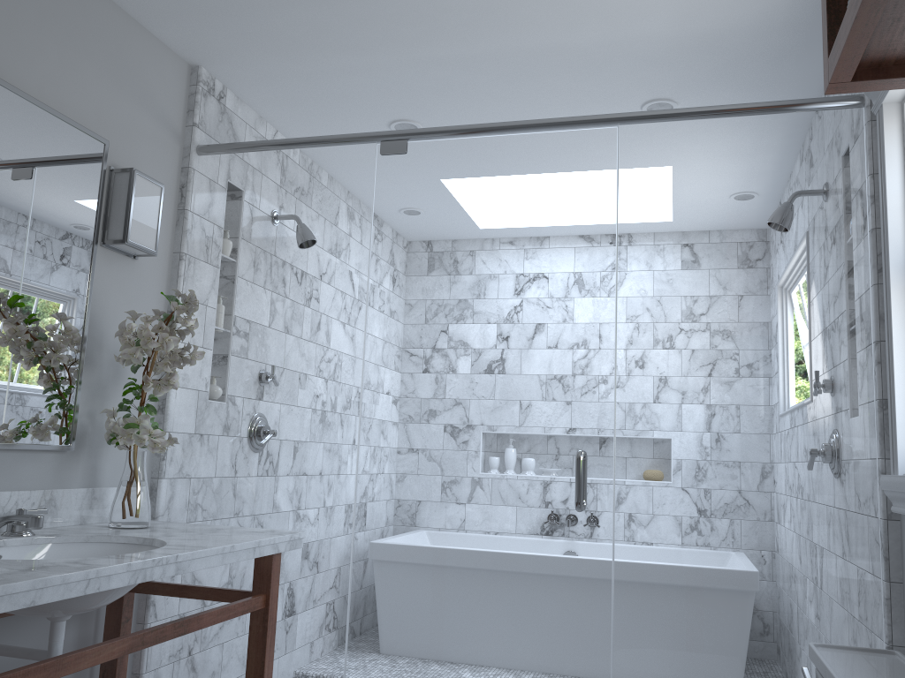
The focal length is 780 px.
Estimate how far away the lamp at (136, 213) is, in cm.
258.0
